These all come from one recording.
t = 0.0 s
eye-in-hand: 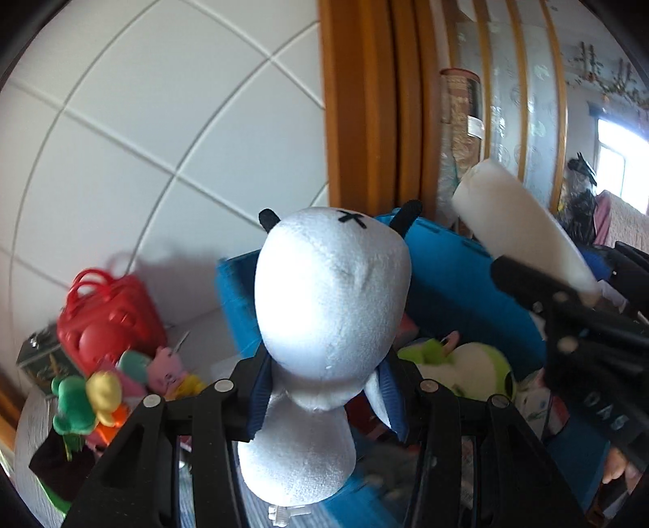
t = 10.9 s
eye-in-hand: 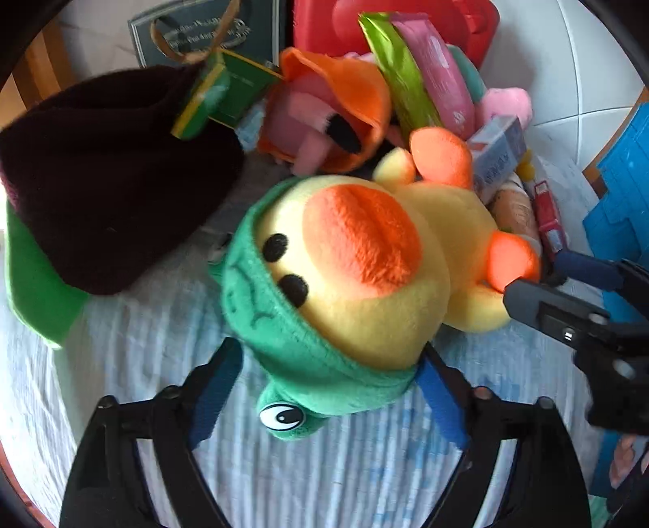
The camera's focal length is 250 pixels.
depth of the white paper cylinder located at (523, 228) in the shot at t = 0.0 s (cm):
8.8
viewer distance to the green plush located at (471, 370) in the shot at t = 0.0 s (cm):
28.2
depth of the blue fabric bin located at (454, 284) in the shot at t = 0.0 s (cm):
43.1
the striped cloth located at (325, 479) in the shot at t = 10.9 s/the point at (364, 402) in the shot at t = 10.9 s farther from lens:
striped cloth located at (325, 479) in the shot at t = 10.9 s
